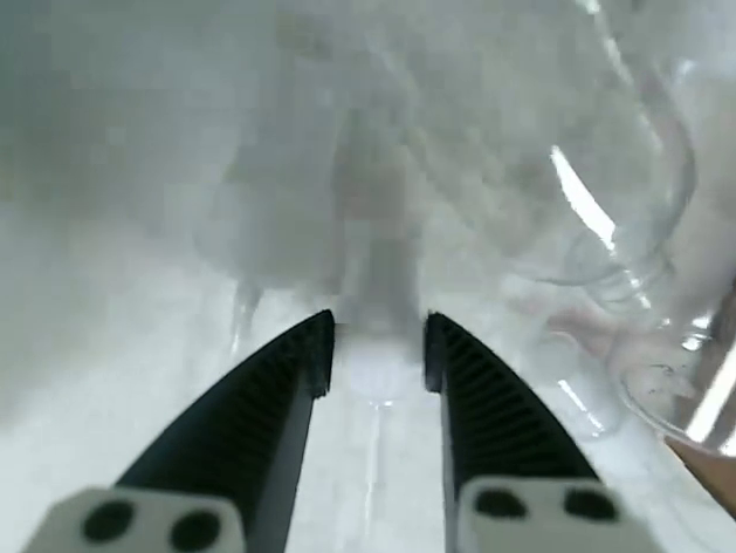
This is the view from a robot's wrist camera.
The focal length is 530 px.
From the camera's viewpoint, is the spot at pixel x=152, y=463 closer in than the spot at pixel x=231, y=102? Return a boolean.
true

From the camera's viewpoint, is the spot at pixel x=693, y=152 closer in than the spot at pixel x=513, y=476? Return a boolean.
false

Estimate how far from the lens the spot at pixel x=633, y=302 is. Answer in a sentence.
It's 5.9 in away.

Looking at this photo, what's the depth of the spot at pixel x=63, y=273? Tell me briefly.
Depth: 5.7 in.

